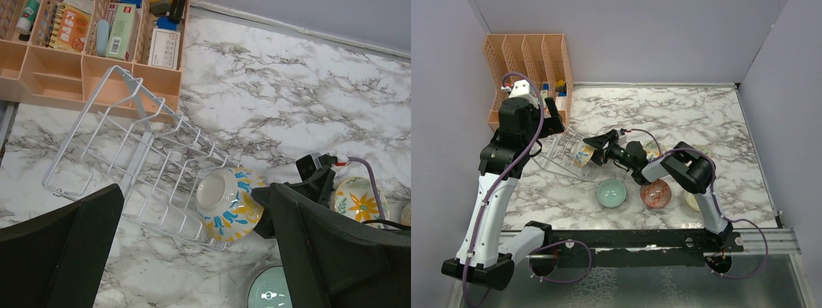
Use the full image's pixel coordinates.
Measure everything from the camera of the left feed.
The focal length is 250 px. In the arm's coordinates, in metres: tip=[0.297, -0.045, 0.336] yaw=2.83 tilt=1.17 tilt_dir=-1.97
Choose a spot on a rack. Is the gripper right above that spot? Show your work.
Rack: at (128, 161)
Where the gripper would land: (167, 218)
Error right in the picture ≈ -0.076 m
Error up in the picture ≈ 0.102 m
Picture right, in the arm's axes = (cos(yaw), sin(yaw)) = (cos(2.83), sin(2.83)) = (-0.952, 0.307)
Picture up, in the arm's axes = (-sin(yaw), cos(yaw)) = (-0.307, -0.952)
Move = error right · picture right + error up · picture up = -0.076 · (-0.952, 0.307) + 0.102 · (-0.307, -0.952) = (0.041, -0.120) m
New position = tip + move = (0.297, -0.045) + (0.041, -0.120) = (0.338, -0.165) m
Distance to move = √(0.041² + (-0.120)²) = 0.127 m
Lined up (within 0.02 m)? 0.127 ≥ 0.02, so no
